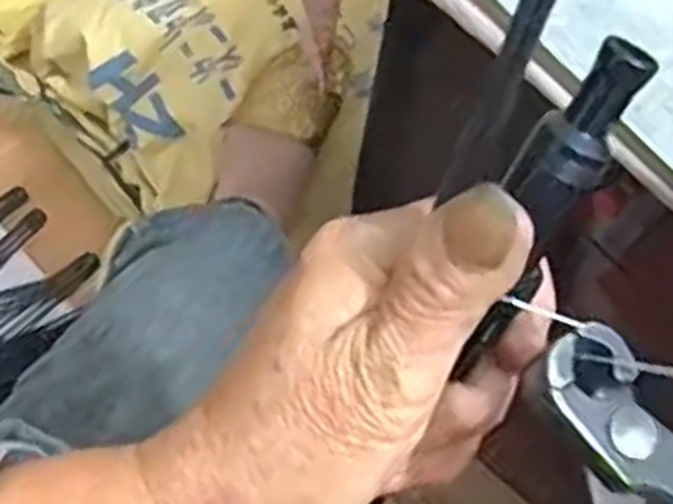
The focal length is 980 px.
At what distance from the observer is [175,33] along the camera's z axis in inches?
39.25

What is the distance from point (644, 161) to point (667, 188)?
14 millimetres

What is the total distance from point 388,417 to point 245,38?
2.744ft

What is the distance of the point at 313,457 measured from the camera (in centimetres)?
22.7

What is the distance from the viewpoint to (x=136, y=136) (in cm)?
102.9

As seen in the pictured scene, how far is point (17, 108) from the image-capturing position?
48.57 inches

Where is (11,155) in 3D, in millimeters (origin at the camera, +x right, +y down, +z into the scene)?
(-393, -116, 1217)

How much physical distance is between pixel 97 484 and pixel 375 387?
7.4 cm

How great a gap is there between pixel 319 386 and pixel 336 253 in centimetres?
3.4

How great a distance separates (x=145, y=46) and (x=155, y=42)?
11 millimetres

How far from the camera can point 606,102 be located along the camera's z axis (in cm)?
21.4

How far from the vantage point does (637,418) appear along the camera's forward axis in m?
0.214

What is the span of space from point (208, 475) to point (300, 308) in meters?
0.045

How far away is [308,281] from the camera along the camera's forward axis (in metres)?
0.239

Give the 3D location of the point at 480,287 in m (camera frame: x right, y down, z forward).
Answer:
(0.032, 0.008, 0.216)

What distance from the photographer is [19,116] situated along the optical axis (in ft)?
4.043

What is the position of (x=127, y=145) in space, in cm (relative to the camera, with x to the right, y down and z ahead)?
(-21.7, -10.9, 104.0)

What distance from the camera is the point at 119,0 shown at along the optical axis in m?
1.033
